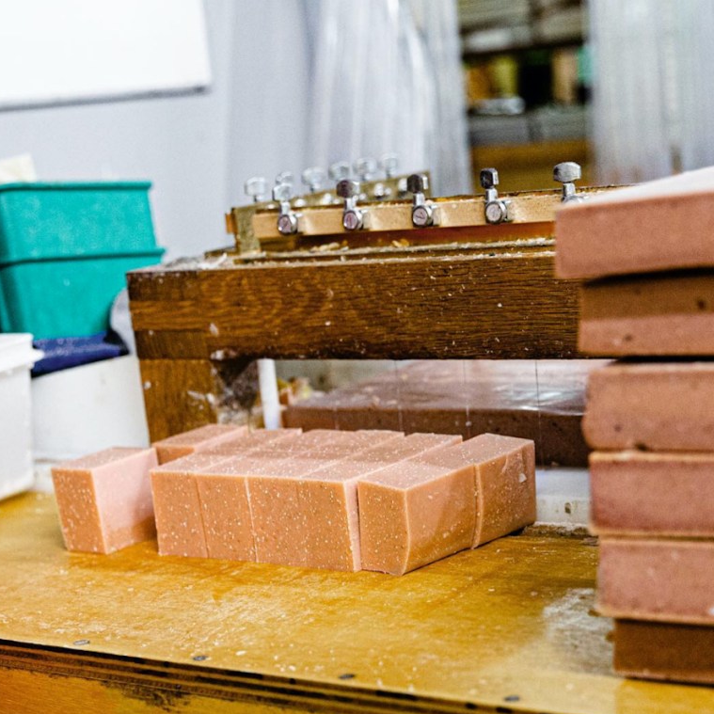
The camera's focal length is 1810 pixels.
How far from the teal plastic crate @ (58, 222) is the stacked plastic crate @ (21, 260)?
(a) 6 cm
(b) 4 cm
Answer: a
Could you tell me how long the row of soap blocks @ (305, 498) is in the real world?
(a) 96 cm
(b) 33 cm
(c) 19 cm
(d) 56 cm
Answer: b
Which is the more distant of the row of soap blocks @ (305, 498) and the stacked plastic crate @ (21, 260)?
(a) the stacked plastic crate
(b) the row of soap blocks
Answer: a
Depth estimate for the teal plastic crate @ (58, 222), please.
(a) 170 cm
(b) 259 cm
Answer: a
